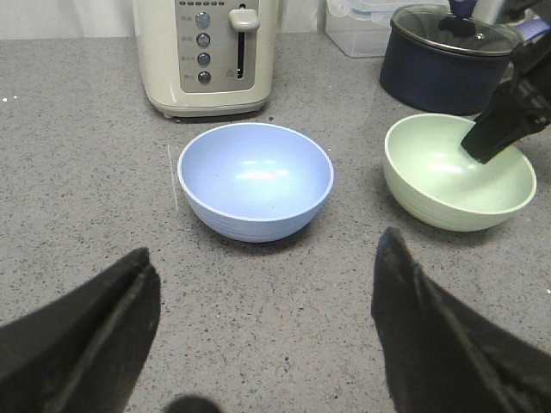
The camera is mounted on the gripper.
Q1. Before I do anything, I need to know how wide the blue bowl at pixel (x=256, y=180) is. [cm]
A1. 12.5

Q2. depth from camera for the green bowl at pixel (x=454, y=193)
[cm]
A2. 43.3

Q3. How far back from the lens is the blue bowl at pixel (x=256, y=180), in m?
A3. 0.414

